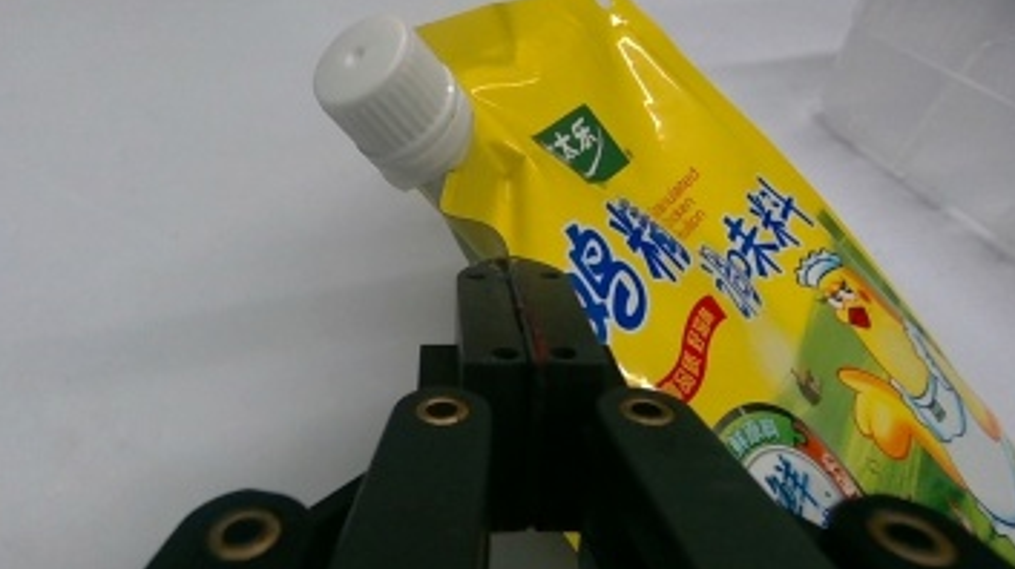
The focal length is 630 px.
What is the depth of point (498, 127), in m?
0.136
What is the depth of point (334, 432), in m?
0.172
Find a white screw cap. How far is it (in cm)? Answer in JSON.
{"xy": [392, 93], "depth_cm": 10.8}
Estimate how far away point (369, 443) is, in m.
0.171
